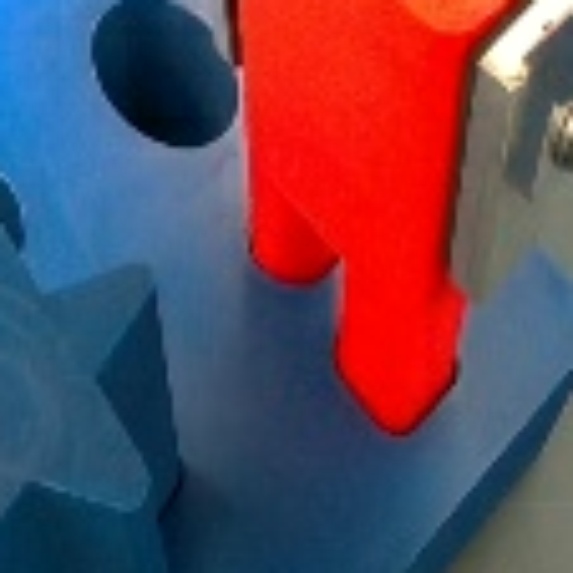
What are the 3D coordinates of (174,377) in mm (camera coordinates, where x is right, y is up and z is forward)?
(-22, -14, 162)

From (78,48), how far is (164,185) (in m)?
0.041

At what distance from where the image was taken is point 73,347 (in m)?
0.110

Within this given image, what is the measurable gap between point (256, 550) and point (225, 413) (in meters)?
0.022

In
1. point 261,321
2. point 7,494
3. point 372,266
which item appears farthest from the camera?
point 261,321

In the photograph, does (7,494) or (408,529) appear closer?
(7,494)

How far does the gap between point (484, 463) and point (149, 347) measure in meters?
0.075

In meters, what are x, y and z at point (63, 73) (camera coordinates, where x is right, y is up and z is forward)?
(-0.055, 0.040, 0.199)

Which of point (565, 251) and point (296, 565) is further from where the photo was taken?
point (565, 251)

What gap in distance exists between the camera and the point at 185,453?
0.509 feet

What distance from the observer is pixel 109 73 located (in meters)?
0.218

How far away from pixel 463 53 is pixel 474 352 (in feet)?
0.245

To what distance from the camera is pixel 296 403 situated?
0.162m

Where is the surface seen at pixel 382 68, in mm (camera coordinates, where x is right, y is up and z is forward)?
(14, 23, 112)

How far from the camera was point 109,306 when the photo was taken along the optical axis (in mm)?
114

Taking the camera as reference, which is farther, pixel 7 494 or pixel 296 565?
pixel 296 565

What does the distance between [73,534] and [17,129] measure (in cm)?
10.5

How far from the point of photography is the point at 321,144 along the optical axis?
0.430 ft

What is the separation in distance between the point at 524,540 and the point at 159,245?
0.110 m

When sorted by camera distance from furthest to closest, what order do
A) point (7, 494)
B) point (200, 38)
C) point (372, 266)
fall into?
1. point (200, 38)
2. point (372, 266)
3. point (7, 494)

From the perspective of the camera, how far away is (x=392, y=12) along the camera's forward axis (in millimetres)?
106

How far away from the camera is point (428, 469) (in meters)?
0.157

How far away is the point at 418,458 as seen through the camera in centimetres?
15.8
